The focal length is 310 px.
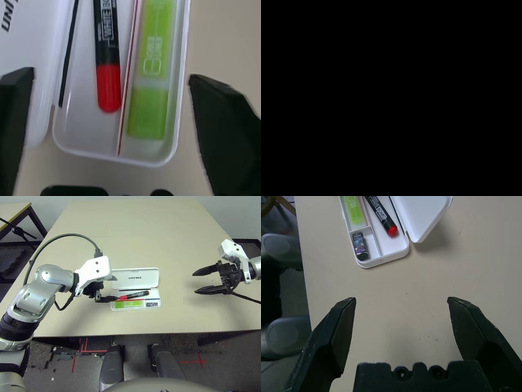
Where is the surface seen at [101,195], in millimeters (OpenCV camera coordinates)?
(-7, 22, 70)

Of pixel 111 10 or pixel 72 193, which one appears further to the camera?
pixel 111 10

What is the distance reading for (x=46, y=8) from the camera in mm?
217

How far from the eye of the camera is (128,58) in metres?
0.222

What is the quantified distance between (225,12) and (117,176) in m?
0.141

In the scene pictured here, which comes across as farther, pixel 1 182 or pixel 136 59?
pixel 136 59

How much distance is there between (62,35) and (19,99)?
0.443 ft

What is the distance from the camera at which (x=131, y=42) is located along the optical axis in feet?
0.734

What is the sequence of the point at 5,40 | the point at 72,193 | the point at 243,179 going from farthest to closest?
1. the point at 5,40
2. the point at 243,179
3. the point at 72,193

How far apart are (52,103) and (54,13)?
0.068 m

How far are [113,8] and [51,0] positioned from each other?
0.047 m

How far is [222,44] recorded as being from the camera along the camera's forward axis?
0.226m

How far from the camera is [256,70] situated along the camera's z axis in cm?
22.1

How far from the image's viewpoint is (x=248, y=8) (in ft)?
0.747

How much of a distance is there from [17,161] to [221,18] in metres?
0.184

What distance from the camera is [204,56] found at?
22.6 centimetres

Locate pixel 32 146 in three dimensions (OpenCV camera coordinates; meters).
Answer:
(-0.067, 0.034, 0.208)

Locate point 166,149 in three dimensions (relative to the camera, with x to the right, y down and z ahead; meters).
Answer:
(0.024, 0.035, 0.218)

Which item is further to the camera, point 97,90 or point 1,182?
point 97,90

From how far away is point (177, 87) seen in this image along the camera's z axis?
0.725 ft

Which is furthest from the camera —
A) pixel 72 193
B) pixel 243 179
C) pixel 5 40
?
pixel 5 40

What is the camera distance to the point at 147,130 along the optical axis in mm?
213

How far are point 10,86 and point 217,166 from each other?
0.244 feet
